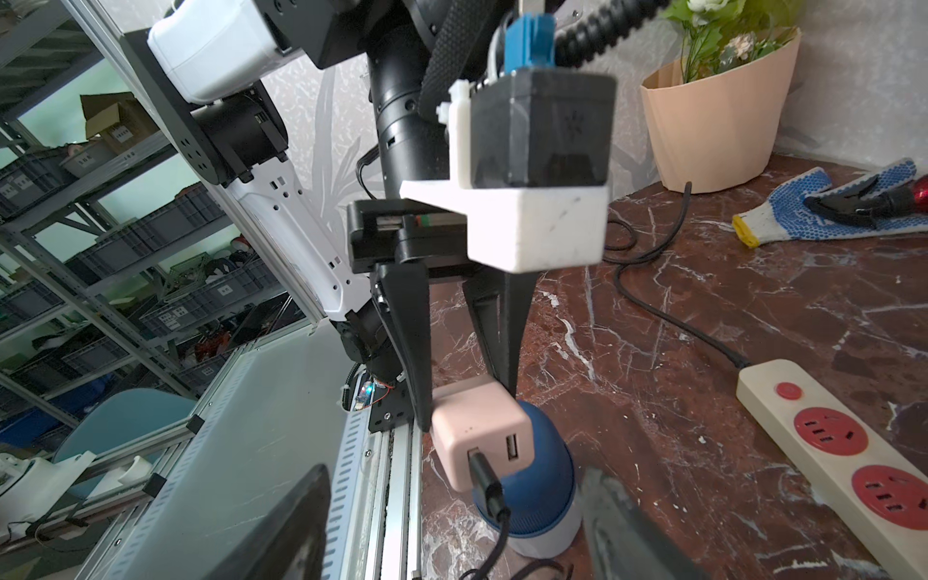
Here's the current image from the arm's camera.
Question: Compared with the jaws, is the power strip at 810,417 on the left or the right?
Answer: Right, no doubt.

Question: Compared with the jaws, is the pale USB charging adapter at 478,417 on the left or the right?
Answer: Right, no doubt.

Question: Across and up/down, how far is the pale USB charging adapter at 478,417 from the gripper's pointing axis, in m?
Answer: Move 0.010 metres right and 0.025 metres down.

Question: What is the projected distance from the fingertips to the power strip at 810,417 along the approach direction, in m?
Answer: I'd say 0.127 metres.

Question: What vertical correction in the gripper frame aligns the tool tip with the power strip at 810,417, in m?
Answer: The gripper should go 0.108 metres down.

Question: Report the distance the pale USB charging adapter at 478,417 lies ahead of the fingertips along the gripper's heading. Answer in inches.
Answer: About 1.8 inches.

